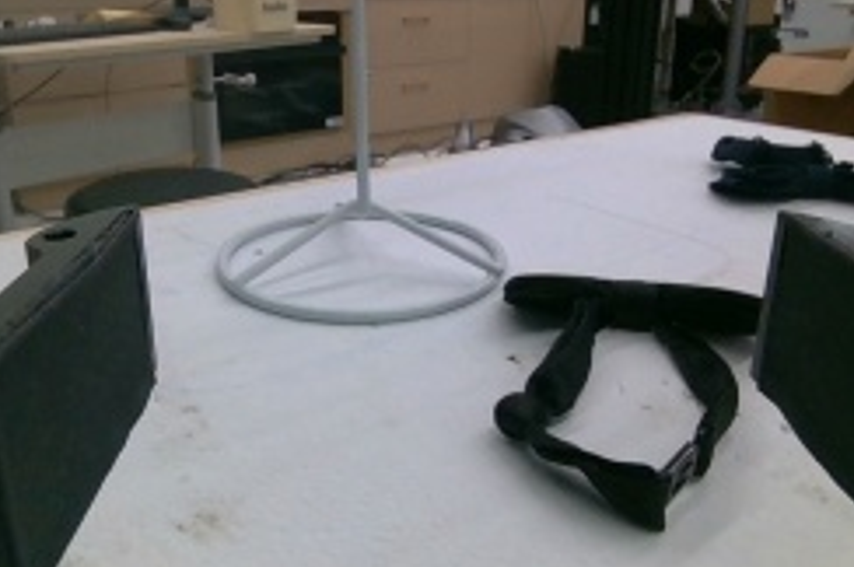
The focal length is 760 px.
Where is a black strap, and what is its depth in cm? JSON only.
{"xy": [663, 309], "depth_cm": 28.9}
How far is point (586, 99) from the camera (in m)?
3.239
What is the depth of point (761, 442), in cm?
22.7
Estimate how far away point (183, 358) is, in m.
0.280
